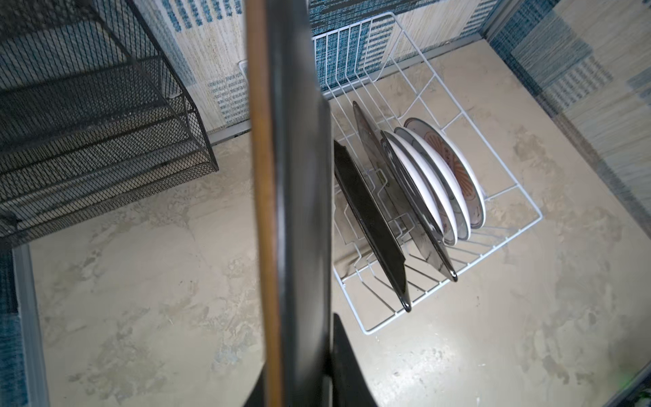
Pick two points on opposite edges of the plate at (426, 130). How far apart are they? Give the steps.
Actual size ≈ 15.3 cm
Opposite edges: (419, 119), (485, 217)
Size in pixels = √((485 − 419)² + (217 − 119)²) = 118 px
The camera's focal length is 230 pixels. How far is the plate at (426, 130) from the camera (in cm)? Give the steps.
Distance from the camera = focal length × actual size ÷ size in pixels = 230 × 15.3 ÷ 118 = 29.8 cm
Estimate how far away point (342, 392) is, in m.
0.061
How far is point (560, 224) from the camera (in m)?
0.481
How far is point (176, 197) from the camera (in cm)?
43.2
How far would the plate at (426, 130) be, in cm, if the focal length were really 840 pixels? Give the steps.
Distance from the camera = focal length × actual size ÷ size in pixels = 840 × 15.3 ÷ 118 = 108.9 cm
